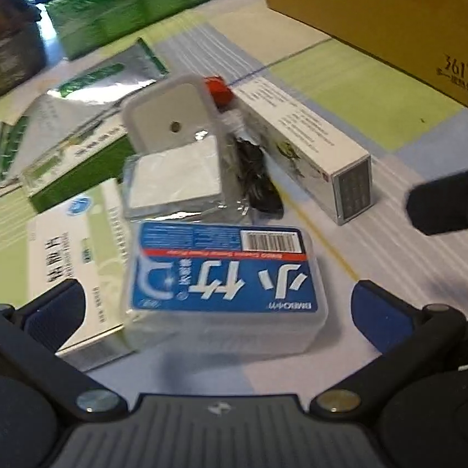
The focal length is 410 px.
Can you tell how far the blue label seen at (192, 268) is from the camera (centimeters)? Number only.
16.7
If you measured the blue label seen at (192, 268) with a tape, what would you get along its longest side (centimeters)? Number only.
7.4
